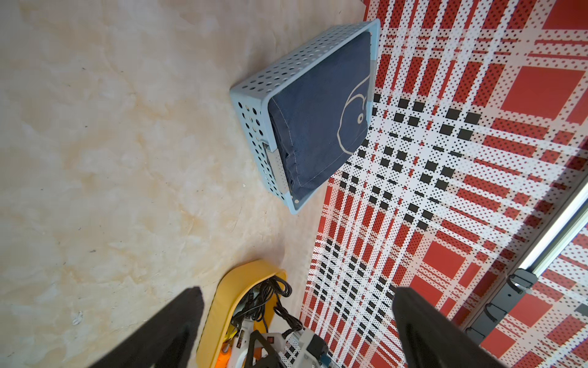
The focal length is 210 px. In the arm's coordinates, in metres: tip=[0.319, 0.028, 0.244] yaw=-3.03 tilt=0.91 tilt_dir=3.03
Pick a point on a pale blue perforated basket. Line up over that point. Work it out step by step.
Pale blue perforated basket: pixel (252, 93)
Where the gripper would land: (120, 145)
Offset right in the picture ≈ 0.132 m
Offset up in the picture ≈ 0.029 m
Picture right, in the arm's axes = (cos(yaw), sin(yaw)) = (cos(-3.03), sin(-3.03)) = (-0.994, -0.111)
Picture up, in the arm's axes = (-sin(yaw), cos(yaw)) = (0.111, -0.994)
Move = offset right × picture right + offset up × picture up = 0.132 × (-0.994, -0.111) + 0.029 × (0.111, -0.994) = (-0.128, -0.043) m
Goal = tip + move = (0.319, 0.028) + (-0.128, -0.043) = (0.191, -0.015) m
Distance to move = √((-0.128)² + (-0.043)²) = 0.135 m
Already lined up (within 0.02 m)? 0.135 ≥ 0.02, so no
